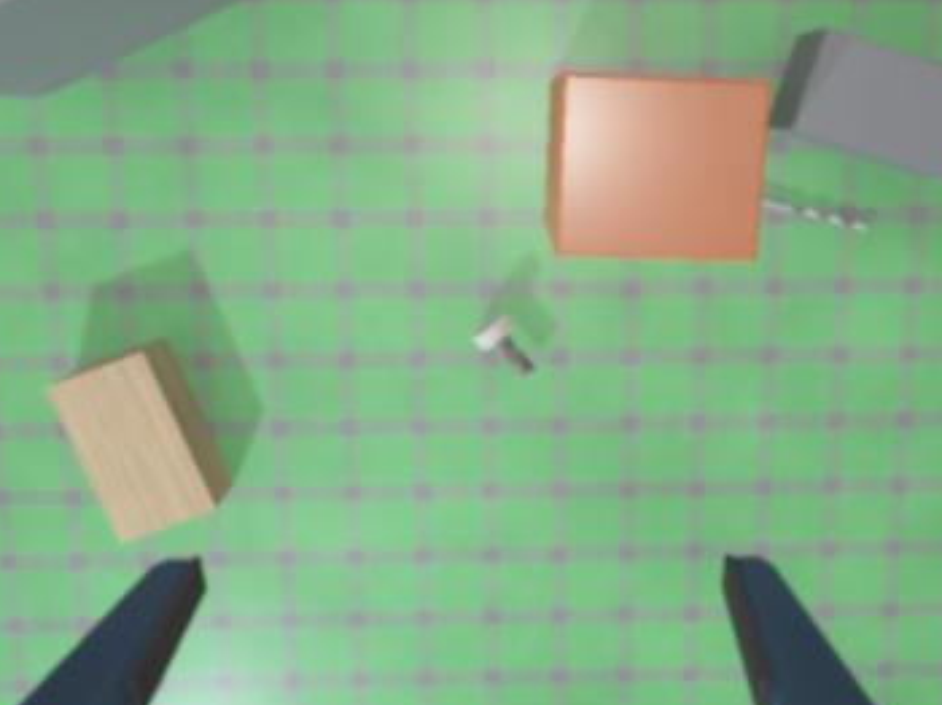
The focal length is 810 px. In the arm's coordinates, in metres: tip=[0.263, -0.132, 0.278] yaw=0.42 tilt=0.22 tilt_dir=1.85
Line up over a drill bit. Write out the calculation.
Drill bit: pixel (808, 213)
Where the gripper would land: (494, 276)
Offset right in the picture ≈ 0.110 m
Offset up in the picture ≈ 0.021 m
Picture right, in the arm's axes = (cos(yaw), sin(yaw)) = (cos(0.42), sin(0.42)) = (0.913, 0.408)
Picture up, in the arm's axes = (-sin(yaw), cos(yaw)) = (-0.408, 0.913)
Move = offset right × picture right + offset up × picture up = 0.110 × (0.913, 0.408) + 0.021 × (-0.408, 0.913) = (0.092, 0.064) m
Target = tip + move = (0.263, -0.132) + (0.092, 0.064) = (0.355, -0.068) m
Distance to move = √(0.092² + 0.064²) = 0.112 m
Lined up before moving (within 0.02 m)? 0.112 ≥ 0.02, so no
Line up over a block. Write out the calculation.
Block: pixel (655, 165)
Where the gripper would land: (494, 276)
Offset right in the picture ≈ 0.043 m
Offset up in the picture ≈ 0.043 m
Picture right, in the arm's axes = (cos(yaw), sin(yaw)) = (cos(0.42), sin(0.42)) = (0.913, 0.408)
Picture up, in the arm's axes = (-sin(yaw), cos(yaw)) = (-0.408, 0.913)
Move = offset right × picture right + offset up × picture up = 0.043 × (0.913, 0.408) + 0.043 × (-0.408, 0.913) = (0.022, 0.057) m
Target = tip + move = (0.263, -0.132) + (0.022, 0.057) = (0.285, -0.075) m
Distance to move = √(0.022² + 0.057²) = 0.061 m
Lined up before moving (within 0.02 m)? 0.061 ≥ 0.02, so no
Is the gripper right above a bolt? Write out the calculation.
Bolt: pixel (504, 343)
Where the gripper would land: (494, 276)
Offset right in the picture ≈ 0.003 m
Offset up in the picture ≈ -0.022 m
Picture right, in the arm's axes = (cos(yaw), sin(yaw)) = (cos(0.42), sin(0.42)) = (0.913, 0.408)
Picture up, in the arm's axes = (-sin(yaw), cos(yaw)) = (-0.408, 0.913)
Move = offset right × picture right + offset up × picture up = 0.003 × (0.913, 0.408) + (-0.022) × (-0.408, 0.913) = (0.012, -0.019) m
Target = tip + move = (0.263, -0.132) + (0.012, -0.019) = (0.275, -0.151) m
Distance to move = √(0.012² + (-0.019)²) = 0.022 m
Lined up (within 0.02 m)? 0.022 ≥ 0.02, so no
